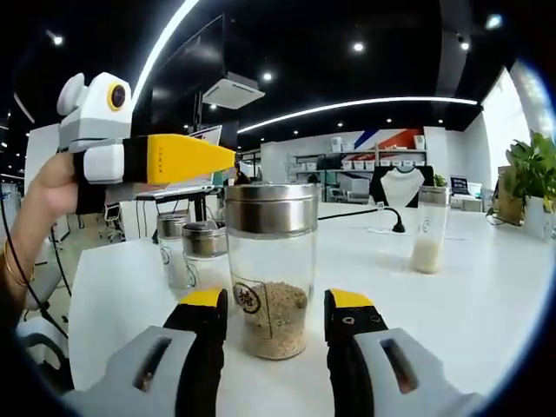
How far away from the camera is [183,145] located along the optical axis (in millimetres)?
82

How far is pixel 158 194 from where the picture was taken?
1.463 feet

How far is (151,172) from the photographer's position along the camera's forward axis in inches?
3.11

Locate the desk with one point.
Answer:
(486,321)

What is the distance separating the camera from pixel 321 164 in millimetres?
3986

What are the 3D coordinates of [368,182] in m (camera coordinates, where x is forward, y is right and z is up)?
(4.022, 2.253, 0.613)

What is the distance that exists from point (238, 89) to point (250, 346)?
332.8cm

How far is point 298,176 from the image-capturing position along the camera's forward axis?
5.421 meters

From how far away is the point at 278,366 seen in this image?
9.4 centimetres

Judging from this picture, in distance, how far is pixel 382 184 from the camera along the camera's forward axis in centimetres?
106.4

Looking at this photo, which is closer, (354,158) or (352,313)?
(352,313)

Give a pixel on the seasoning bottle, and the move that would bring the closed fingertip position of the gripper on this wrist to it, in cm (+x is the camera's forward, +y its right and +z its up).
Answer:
(271,265), offset (-3.8, -1.3, 2.7)

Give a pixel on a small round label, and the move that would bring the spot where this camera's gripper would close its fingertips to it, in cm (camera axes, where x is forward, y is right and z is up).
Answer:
[248, 298], offset (-3.4, -2.7, 0.5)

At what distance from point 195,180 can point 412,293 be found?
72.1 centimetres

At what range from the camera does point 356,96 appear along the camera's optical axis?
130.04 inches

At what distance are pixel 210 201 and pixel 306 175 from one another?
3.757m

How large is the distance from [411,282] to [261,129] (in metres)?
5.821

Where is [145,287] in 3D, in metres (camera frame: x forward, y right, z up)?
(0.183, -0.172, -0.105)

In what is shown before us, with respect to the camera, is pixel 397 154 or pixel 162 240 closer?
pixel 162 240

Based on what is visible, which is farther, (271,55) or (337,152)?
(337,152)
